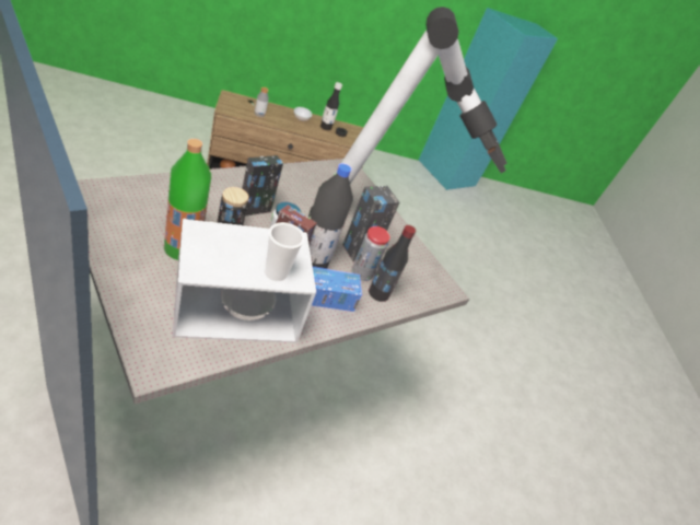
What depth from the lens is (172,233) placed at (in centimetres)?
126.9

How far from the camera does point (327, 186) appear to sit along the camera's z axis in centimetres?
127.0

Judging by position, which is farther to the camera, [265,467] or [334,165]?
[265,467]

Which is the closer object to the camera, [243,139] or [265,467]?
[265,467]

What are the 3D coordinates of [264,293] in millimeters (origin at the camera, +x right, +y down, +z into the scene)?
(-202, 74, 1288)

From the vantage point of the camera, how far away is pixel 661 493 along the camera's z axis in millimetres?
2404

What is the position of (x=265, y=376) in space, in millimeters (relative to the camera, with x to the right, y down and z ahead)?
(-347, 468, 2237)

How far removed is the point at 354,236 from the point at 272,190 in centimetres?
25.8

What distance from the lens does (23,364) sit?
1.975 meters

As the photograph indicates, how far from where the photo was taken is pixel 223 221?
141.4cm

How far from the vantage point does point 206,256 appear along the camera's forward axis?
111.7 cm

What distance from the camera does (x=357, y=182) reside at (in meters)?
1.790

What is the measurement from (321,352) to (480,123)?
1355mm

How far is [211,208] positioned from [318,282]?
0.402m

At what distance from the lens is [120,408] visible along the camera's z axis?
196.6 centimetres

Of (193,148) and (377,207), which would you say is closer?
(193,148)

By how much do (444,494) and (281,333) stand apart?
1235 millimetres
